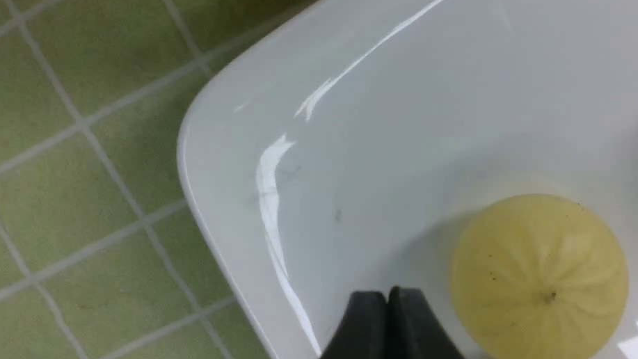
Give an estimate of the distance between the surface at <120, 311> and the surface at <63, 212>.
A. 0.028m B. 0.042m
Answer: B
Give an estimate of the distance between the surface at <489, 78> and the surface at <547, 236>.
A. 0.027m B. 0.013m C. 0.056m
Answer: C
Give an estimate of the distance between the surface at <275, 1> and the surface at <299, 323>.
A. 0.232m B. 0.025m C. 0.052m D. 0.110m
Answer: D
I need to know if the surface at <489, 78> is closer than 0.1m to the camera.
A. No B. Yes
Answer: A
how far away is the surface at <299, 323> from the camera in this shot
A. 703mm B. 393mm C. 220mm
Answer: C
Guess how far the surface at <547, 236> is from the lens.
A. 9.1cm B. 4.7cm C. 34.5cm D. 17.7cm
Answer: D
